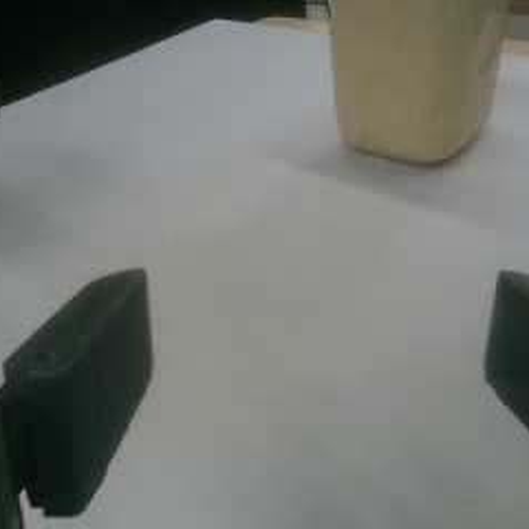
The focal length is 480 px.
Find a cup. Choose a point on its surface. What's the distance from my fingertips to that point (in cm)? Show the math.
Where the fingertips would meet: at (312, 292), depth ≈ 11.2 cm
Cup: at (417, 49), depth ≈ 24.8 cm
Ahead = object depth − fingertip depth = 24.8 − 11.2 = 13.6 cm
Right of the fingertips ≈ 6.5 cm
Down from the fingertips ≈ -11.8 cm
Total distance = √(ahead² + right² + down²) = √(13.6² + 6.5² + (-11.8)²) = 19.1 cm
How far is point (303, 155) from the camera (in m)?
0.335
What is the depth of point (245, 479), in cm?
16.7
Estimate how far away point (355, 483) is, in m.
0.160
